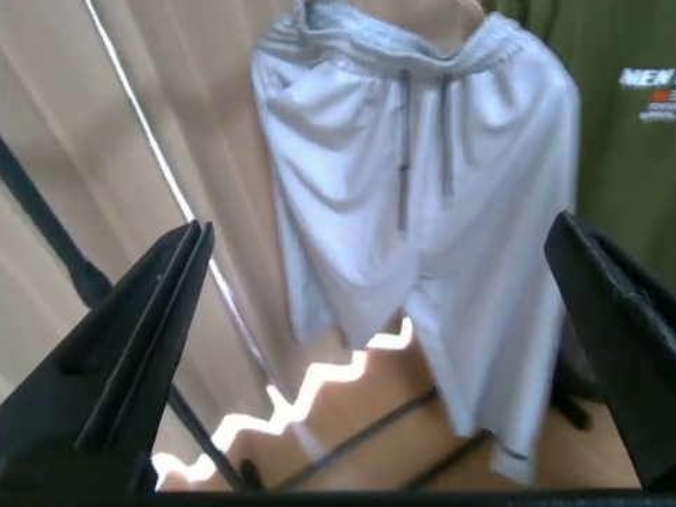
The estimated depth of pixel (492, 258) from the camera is 615 millimeters.
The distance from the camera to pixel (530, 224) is 534 millimeters.
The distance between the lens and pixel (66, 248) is 459 millimeters.
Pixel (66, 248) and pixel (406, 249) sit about 416 millimeters from each other.
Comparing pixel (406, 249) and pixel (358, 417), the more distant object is pixel (358, 417).
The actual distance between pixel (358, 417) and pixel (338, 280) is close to 609 millimeters.
